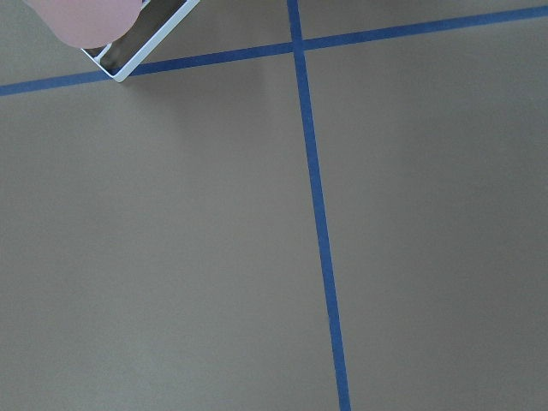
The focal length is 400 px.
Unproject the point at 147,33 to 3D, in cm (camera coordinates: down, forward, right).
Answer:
(-17.5, 40.0, -12.7)

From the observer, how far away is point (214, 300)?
40.1 centimetres

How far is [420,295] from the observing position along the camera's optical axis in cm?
39.2

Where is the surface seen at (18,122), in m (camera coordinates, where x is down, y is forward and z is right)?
(-0.088, 0.410, -0.264)

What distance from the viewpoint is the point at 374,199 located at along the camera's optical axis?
39.4 cm

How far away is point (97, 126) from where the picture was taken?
407 millimetres

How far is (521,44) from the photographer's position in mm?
387

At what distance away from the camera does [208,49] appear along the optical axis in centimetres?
40.1

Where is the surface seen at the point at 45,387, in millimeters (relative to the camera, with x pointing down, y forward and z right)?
(186, 411, -237)

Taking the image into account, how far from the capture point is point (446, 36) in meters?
0.390

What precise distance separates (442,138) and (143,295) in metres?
0.337

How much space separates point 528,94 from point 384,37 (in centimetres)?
15.1

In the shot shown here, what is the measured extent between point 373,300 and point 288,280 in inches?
3.41

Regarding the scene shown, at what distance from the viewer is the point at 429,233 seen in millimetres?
391

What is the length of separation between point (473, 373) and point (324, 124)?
0.939ft

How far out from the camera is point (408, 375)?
1.291ft

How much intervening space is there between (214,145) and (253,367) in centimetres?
22.7

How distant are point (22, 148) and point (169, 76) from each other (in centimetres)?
16.9
